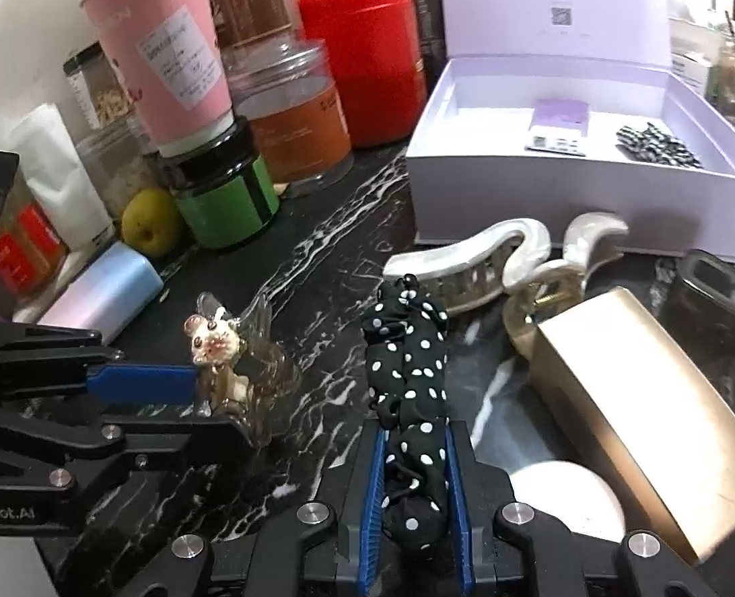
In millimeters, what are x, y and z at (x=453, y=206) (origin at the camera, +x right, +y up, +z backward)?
(47, 51, -220)

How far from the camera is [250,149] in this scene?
10.46 inches

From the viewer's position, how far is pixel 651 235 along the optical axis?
19.0cm

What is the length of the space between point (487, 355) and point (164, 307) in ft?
0.704

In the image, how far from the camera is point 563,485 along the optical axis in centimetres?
11.2

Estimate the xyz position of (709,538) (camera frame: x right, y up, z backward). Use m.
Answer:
(0.094, -0.067, -0.071)

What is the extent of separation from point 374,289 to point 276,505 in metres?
0.124

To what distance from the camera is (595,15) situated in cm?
27.8

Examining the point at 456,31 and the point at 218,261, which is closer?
the point at 218,261

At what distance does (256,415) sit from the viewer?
0.491 feet

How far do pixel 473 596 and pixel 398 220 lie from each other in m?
0.234

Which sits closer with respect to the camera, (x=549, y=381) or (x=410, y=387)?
(x=410, y=387)

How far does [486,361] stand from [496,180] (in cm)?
9.3

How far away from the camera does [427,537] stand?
0.092 metres

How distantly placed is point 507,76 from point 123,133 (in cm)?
35.2

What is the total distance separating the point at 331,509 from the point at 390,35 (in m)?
0.330

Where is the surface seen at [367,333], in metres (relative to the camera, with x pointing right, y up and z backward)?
(0.000, -0.012, -0.144)

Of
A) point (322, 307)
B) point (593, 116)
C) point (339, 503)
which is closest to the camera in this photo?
point (339, 503)

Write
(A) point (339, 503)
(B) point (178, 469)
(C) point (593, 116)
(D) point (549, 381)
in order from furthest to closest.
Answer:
1. (C) point (593, 116)
2. (D) point (549, 381)
3. (B) point (178, 469)
4. (A) point (339, 503)

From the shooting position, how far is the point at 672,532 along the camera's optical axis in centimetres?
8.0

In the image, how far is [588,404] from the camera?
0.386 ft

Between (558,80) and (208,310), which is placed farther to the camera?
(558,80)

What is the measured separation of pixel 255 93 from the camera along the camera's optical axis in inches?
10.27
